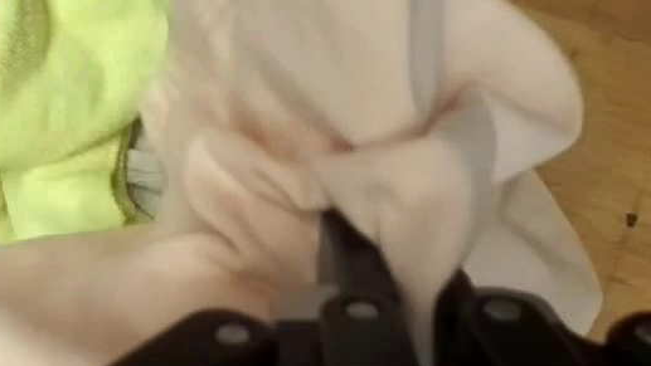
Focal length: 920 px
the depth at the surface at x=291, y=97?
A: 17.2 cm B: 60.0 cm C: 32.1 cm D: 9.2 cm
A
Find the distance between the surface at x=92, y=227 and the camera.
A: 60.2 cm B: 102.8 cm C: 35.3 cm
C
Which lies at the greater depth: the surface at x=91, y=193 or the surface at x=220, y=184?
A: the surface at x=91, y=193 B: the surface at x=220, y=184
A
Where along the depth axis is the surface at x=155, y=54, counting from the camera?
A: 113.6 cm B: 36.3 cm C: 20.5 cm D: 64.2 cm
B
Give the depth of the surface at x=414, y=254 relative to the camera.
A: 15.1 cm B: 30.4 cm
A
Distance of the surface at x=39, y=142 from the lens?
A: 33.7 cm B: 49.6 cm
A
